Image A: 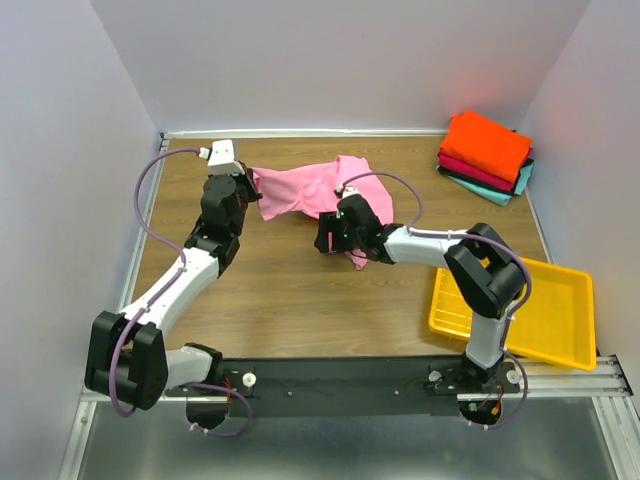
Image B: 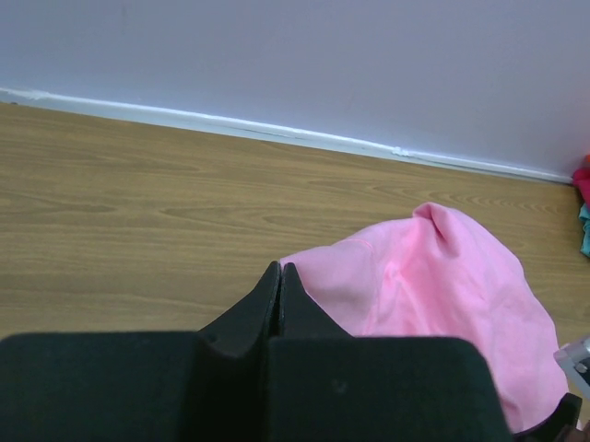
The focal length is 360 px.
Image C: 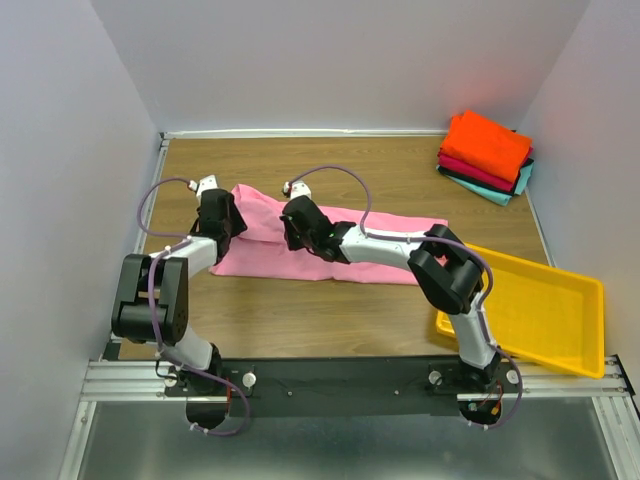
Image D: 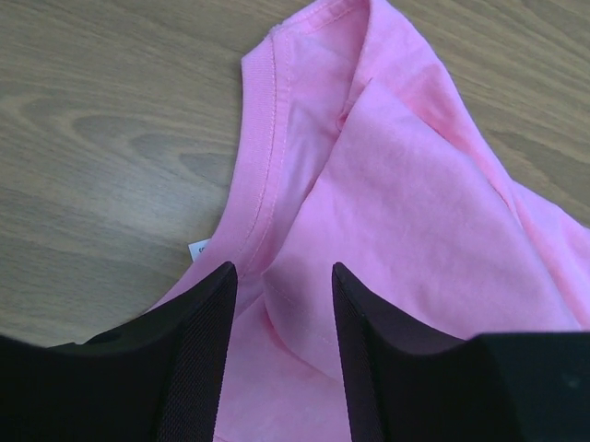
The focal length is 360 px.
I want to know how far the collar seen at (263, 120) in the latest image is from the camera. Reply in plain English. It's 0.182 m away.
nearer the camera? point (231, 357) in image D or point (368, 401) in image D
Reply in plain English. It looks like point (368, 401) in image D is nearer.
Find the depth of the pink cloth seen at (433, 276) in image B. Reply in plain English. It's roughly 0.375 m from the lens.
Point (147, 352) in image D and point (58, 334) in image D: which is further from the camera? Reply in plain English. point (58, 334) in image D
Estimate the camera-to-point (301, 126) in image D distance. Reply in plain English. I'd say 0.186 m.
